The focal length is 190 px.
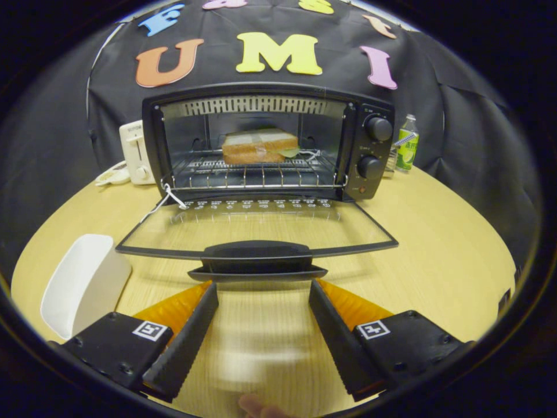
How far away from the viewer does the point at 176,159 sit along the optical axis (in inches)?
8.92

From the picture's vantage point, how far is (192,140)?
298 millimetres

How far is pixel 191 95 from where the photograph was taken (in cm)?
15.3

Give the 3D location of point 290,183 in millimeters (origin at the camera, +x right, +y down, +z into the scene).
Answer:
(18, -42, 262)

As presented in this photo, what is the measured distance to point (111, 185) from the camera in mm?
327

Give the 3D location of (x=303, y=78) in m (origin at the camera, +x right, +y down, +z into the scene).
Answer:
(0.111, -0.577, 0.538)

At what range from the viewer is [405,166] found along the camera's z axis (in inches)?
16.53

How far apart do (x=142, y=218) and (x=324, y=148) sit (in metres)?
0.307

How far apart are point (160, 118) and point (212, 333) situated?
257 mm

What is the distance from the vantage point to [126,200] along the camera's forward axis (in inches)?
10.41

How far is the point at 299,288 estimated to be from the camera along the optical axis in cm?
14.8

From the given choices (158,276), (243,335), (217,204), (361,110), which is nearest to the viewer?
(243,335)

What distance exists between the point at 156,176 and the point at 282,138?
0.176 meters

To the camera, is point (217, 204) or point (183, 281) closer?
point (183, 281)

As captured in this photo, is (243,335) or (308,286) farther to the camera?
(308,286)

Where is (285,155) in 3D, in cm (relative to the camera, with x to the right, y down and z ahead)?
(1.0, -7.8, 22.7)

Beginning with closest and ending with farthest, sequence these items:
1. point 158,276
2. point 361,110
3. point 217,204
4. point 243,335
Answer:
point 243,335 < point 158,276 < point 361,110 < point 217,204

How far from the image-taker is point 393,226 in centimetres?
23.3

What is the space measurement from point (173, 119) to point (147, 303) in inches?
9.98

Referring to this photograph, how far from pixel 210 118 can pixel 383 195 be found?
1.301 feet

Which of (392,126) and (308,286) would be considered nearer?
(308,286)

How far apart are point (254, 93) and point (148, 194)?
27.5 centimetres

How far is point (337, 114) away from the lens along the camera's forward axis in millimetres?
209
